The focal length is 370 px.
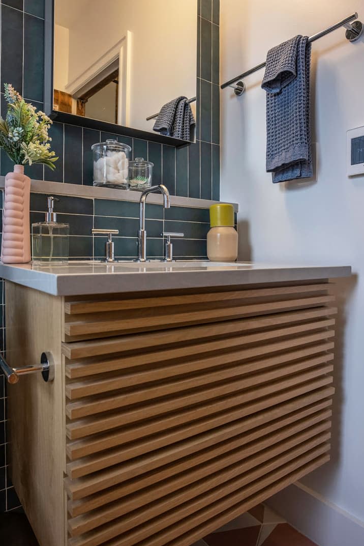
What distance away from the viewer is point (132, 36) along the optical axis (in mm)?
1346

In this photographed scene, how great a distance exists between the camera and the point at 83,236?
1236mm

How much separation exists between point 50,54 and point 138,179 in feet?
1.61

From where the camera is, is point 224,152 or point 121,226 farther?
point 224,152

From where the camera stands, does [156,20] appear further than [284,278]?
Yes

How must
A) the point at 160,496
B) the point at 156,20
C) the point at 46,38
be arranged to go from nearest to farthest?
1. the point at 160,496
2. the point at 46,38
3. the point at 156,20

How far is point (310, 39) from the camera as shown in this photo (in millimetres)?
1178

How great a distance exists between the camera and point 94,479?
2.13 feet

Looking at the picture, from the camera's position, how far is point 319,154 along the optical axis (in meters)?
1.25

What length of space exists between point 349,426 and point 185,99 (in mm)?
1369

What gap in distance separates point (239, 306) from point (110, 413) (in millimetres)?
382

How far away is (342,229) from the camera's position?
3.92ft

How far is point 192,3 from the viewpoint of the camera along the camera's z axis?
5.07 feet

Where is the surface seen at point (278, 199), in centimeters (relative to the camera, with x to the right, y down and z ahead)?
(37, -29, 142)

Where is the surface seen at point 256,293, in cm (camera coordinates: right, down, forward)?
(18, 5, 89)

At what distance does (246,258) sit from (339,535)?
99cm

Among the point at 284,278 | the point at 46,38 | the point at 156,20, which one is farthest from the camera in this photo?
the point at 156,20

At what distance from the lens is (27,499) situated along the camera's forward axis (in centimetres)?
92

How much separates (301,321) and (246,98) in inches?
39.4

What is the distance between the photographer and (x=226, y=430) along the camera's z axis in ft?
2.82

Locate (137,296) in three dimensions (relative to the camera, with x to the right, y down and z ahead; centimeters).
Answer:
(-9, 4, 70)

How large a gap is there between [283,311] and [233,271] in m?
0.28

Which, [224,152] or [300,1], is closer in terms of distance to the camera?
[300,1]
